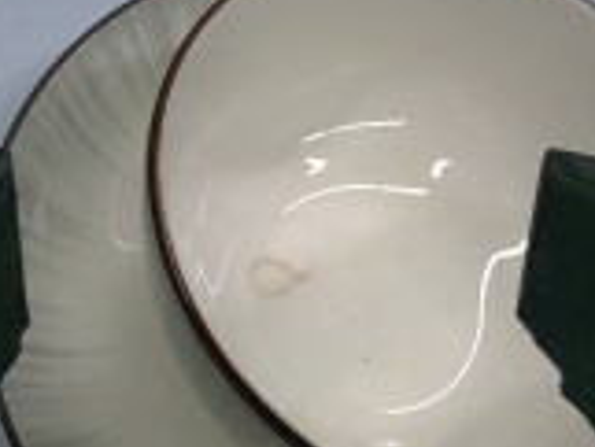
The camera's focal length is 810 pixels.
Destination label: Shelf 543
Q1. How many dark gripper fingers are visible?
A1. Two dark gripper fingers are visible.

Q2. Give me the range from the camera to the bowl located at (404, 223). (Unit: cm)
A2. Looks like 21.7 centimeters.

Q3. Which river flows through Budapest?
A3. The Danube flows through Budapest.

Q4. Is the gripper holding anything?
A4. No, the gripper doesn't appear to be holding anything.

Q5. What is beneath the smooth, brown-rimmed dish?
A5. A pale dish with ridges

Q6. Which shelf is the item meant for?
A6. The item is meant for shelf 543.

